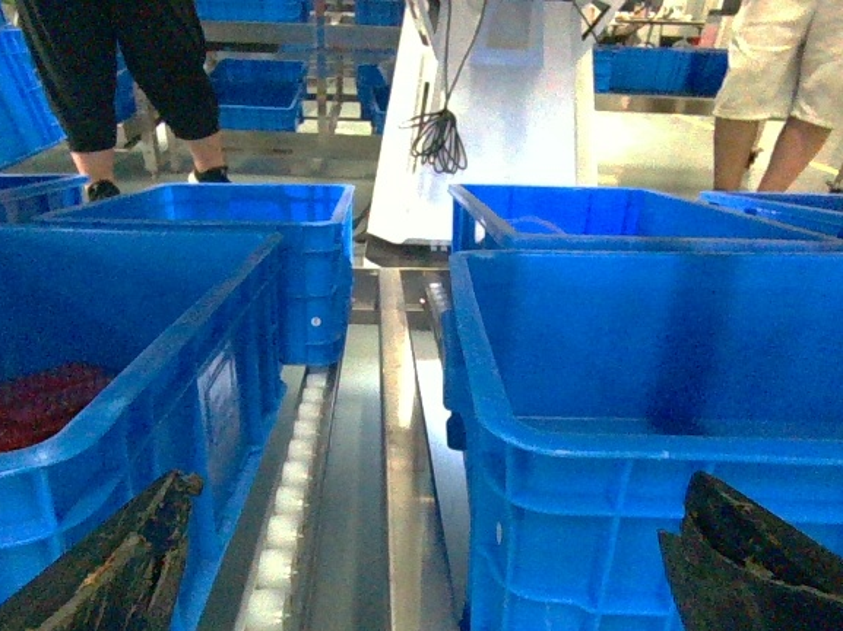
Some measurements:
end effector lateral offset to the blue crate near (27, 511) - Left by 126 mm.
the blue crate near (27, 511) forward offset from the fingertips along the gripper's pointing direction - 64 mm.
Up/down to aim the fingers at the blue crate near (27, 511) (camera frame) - Down.
